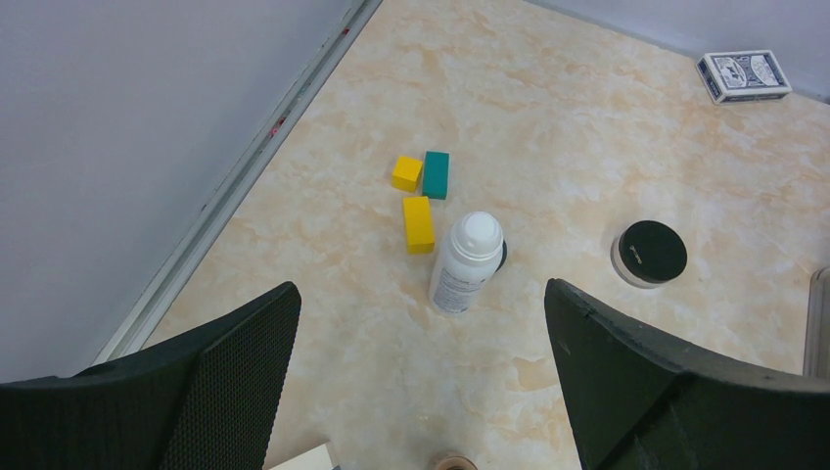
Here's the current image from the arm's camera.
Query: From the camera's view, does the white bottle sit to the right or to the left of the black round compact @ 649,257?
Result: left
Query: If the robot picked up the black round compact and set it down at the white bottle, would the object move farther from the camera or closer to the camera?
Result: closer
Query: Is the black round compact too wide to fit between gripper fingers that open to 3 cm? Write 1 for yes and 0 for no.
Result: 1
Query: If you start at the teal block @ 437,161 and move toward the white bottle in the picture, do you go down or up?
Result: down
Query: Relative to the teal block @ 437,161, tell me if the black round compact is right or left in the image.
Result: right
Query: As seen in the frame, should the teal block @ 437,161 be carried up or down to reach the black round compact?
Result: down
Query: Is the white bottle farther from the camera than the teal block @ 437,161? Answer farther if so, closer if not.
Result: closer
